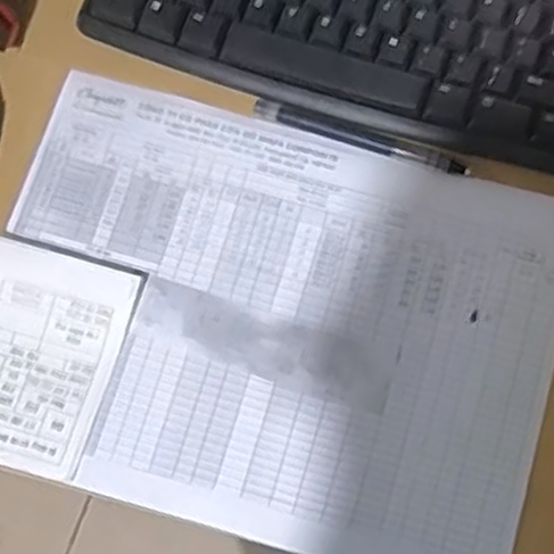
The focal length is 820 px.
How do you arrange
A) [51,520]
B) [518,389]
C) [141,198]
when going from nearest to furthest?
[518,389], [141,198], [51,520]

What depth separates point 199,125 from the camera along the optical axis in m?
0.452

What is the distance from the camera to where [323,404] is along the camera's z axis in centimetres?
41.6

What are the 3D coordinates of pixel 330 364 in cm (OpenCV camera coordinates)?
(2.8, 4.5, 41.9)

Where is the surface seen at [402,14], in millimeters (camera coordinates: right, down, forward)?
(67, -142, 435)

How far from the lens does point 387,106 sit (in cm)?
43.0

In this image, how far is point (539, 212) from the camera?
1.382 ft

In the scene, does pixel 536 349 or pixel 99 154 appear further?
pixel 99 154

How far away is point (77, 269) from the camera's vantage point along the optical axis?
0.440 m

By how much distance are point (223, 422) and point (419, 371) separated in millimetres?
102

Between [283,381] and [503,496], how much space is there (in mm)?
123

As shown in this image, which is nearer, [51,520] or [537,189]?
[537,189]

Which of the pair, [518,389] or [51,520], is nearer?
[518,389]

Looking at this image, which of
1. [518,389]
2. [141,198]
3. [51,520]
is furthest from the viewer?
[51,520]

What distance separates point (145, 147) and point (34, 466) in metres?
0.173

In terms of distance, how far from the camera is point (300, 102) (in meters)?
0.442

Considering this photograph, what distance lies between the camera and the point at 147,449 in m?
0.420

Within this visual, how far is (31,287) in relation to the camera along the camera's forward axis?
1.437 ft

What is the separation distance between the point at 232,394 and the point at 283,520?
0.067 meters

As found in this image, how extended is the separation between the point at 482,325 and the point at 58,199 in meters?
0.234

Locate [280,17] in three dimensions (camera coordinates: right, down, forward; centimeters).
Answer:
(0.2, -14.0, 44.4)

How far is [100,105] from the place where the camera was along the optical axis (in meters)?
0.459
